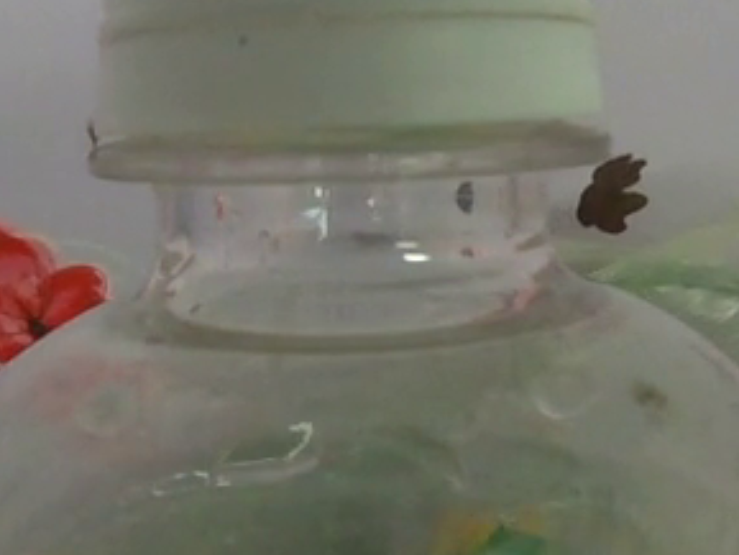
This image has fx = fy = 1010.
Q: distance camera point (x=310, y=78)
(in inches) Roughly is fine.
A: About 3 in
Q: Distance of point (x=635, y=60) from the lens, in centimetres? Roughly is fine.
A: About 41 cm
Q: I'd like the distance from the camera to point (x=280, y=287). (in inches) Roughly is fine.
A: About 3 in
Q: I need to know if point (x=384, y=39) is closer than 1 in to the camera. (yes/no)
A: No
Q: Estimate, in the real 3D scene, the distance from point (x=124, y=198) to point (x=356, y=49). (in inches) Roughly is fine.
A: About 14 in
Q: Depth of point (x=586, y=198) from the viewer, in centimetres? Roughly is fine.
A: About 45 cm
